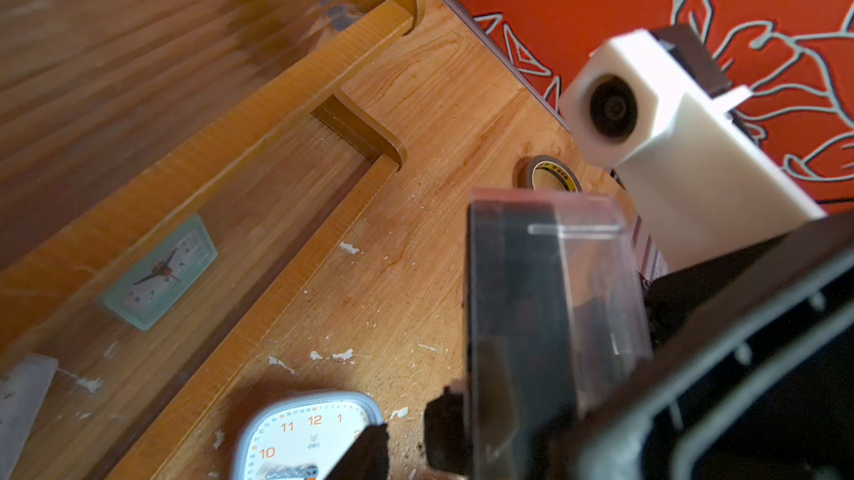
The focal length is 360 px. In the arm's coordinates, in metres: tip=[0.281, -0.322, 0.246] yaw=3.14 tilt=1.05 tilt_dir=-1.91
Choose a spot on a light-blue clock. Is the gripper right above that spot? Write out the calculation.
Light-blue clock: pixel (148, 289)
Spot straight below the gripper: (335, 443)
Offset right in the picture ≈ -0.120 m
Offset up in the picture ≈ 0.071 m
Picture right, in the arm's axes = (cos(yaw), sin(yaw)) = (cos(3.14), sin(3.14)) = (-1.000, 0.002)
Picture up, in the arm's axes = (-sin(yaw), cos(yaw)) = (-0.002, -1.000)
Move = offset right * picture right + offset up * picture up = -0.120 * (-1.000, 0.002) + 0.071 * (-0.002, -1.000) = (0.120, -0.071) m
Goal = tip + move = (0.281, -0.322) + (0.120, -0.071) = (0.401, -0.393) m
Distance to move = sqrt(0.120^2 + (-0.071)^2) = 0.139 m
Lined up (within 0.02 m)? 0.139 >= 0.02, so no
